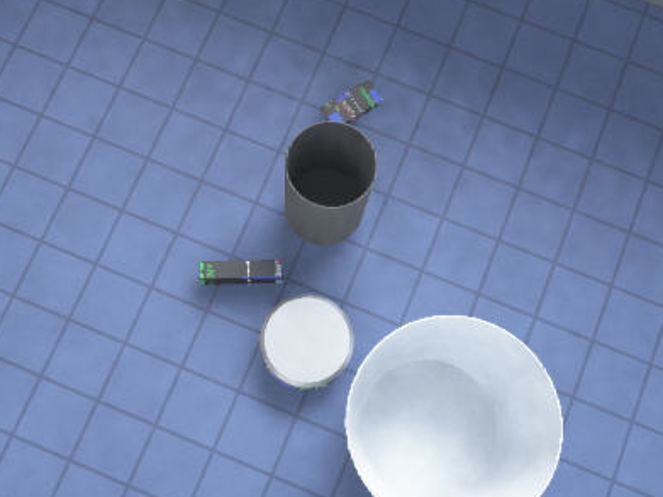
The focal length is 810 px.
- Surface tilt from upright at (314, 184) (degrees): 90
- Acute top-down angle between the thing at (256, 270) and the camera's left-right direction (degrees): 2
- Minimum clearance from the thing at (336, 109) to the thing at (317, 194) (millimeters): 40
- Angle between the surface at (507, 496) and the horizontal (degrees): 80
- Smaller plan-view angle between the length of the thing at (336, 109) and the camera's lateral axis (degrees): 33
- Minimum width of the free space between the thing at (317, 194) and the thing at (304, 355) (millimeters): 56
